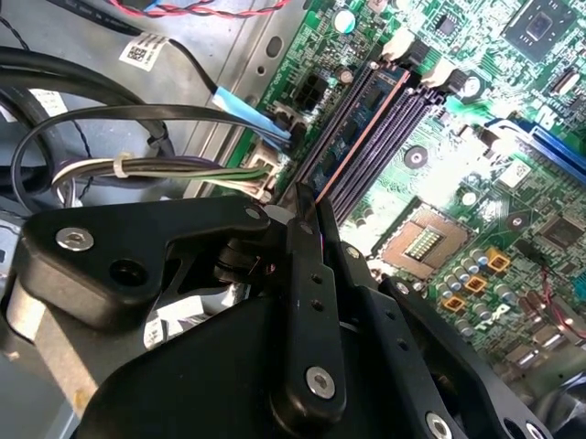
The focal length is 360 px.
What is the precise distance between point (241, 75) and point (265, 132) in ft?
0.14

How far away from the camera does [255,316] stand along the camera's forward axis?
0.264ft

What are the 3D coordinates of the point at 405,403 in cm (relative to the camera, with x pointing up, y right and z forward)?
(-3.4, 2.1, 6.5)

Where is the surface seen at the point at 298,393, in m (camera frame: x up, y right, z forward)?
(-0.028, 0.001, 0.058)

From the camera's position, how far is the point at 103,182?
0.615 feet

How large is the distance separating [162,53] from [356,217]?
0.410ft

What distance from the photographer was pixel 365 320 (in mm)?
89

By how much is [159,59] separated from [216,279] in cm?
11.6

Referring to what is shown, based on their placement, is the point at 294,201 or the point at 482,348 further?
the point at 482,348

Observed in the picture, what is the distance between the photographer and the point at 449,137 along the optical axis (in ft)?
0.58

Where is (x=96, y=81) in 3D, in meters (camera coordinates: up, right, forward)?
(0.051, -0.072, 0.133)

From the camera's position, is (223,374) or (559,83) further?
(559,83)

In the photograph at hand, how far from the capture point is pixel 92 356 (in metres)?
0.06

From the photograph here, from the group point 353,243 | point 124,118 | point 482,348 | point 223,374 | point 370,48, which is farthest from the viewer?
point 482,348

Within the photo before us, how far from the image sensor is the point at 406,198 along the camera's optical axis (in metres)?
0.19

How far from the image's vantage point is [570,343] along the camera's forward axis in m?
0.23

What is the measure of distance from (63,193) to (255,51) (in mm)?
102

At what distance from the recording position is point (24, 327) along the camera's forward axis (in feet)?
0.23

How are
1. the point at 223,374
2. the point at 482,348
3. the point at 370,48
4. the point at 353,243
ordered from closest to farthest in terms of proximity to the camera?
1. the point at 223,374
2. the point at 370,48
3. the point at 353,243
4. the point at 482,348

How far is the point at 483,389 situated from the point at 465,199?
0.420 ft

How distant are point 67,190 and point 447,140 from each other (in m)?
0.17

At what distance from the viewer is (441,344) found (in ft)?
0.32

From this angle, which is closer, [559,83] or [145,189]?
[559,83]
